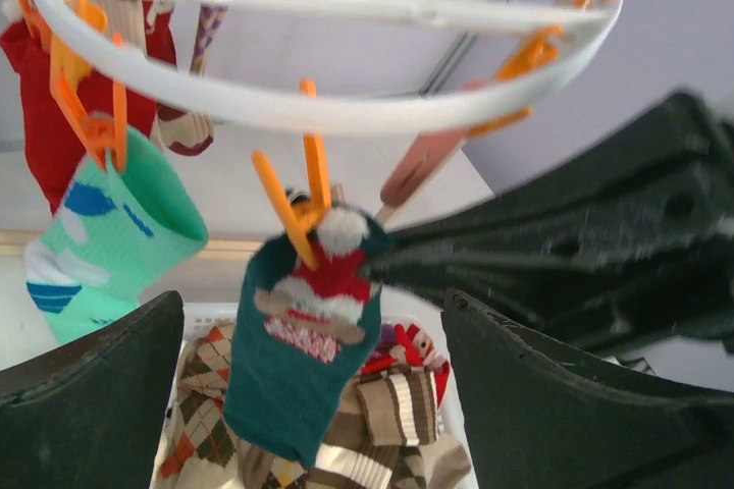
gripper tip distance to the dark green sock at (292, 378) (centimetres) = 11
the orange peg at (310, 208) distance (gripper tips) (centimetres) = 5
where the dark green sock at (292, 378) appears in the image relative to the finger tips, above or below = below
